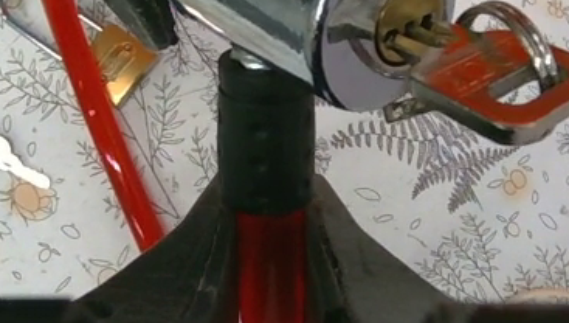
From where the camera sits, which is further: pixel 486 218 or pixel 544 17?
pixel 544 17

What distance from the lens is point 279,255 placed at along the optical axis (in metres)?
0.120

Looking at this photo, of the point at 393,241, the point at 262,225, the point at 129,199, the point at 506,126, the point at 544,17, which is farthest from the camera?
the point at 544,17

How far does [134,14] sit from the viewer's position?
11.2cm

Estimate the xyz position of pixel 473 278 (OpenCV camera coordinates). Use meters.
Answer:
(0.087, 0.054, 0.316)

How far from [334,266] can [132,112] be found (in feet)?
0.728

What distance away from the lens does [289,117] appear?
10.4cm

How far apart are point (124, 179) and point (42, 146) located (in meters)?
0.040

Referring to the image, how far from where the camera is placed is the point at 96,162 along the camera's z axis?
0.961 feet

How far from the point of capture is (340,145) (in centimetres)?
31.4

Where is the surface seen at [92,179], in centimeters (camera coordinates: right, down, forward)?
(-8.4, 0.7, 29.2)

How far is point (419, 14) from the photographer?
0.273 feet

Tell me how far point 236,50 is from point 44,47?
0.221m

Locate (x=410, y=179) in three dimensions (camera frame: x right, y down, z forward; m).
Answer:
(0.059, 0.008, 0.317)

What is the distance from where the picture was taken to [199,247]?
10.0 cm

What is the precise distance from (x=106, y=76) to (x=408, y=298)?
0.233m

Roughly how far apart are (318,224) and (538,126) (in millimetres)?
48

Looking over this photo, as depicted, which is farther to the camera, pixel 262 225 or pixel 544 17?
pixel 544 17

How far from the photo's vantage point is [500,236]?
32.1 centimetres

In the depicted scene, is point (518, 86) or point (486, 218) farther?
point (486, 218)

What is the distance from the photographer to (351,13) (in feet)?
0.260

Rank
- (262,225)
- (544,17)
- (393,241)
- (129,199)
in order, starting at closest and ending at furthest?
(262,225) → (129,199) → (393,241) → (544,17)
